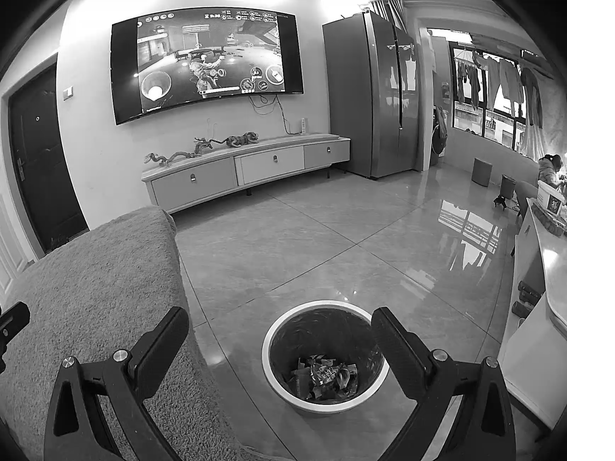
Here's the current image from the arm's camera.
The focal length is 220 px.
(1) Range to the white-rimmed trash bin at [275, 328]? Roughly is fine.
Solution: 42 centimeters or so.
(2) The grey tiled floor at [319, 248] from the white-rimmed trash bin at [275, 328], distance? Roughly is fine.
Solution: The distance is about 71 centimeters.
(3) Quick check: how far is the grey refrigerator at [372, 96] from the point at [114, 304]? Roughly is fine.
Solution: It's about 212 centimeters.
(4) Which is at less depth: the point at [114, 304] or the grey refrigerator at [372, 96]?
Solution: The point at [114, 304] is closer.
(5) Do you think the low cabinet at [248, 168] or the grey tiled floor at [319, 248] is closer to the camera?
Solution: The grey tiled floor is the nearer one.
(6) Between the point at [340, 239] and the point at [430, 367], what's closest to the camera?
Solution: The point at [430, 367] is closer.
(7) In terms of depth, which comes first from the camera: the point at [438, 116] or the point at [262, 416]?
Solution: Pretty sure it's the point at [262, 416].
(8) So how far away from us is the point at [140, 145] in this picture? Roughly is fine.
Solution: About 120 centimeters.
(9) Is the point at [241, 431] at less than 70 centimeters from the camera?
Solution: Yes.
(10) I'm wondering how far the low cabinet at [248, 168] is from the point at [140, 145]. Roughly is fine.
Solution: It comes to 84 centimeters.
